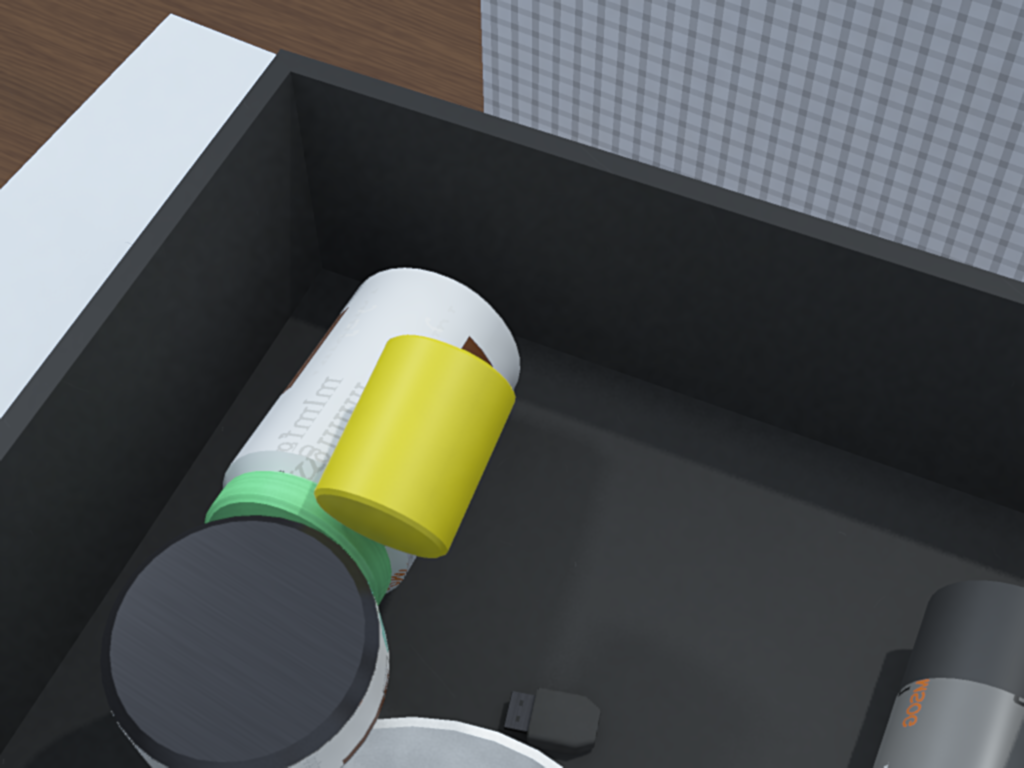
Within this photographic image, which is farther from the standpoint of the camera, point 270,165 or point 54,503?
point 270,165

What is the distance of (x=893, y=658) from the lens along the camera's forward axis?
0.60 metres

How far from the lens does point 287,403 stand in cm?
57.2

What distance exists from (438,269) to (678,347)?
106mm

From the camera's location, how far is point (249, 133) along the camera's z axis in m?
0.60

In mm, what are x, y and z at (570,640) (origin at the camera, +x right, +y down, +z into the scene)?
(22, 96, 602)

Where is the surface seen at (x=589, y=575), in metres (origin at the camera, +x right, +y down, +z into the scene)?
(0.030, 0.073, 0.618)

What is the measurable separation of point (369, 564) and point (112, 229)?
261 mm

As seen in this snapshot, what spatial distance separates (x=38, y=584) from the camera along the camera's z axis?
56.2 cm

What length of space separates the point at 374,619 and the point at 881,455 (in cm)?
24.7

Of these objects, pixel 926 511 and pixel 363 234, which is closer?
pixel 926 511

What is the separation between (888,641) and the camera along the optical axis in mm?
601

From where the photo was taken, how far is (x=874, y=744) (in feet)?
1.89

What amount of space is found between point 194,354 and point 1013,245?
26.75 inches

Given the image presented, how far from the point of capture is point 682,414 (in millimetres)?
661

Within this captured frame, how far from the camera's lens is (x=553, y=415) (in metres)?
0.66

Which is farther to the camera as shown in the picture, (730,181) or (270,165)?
(730,181)
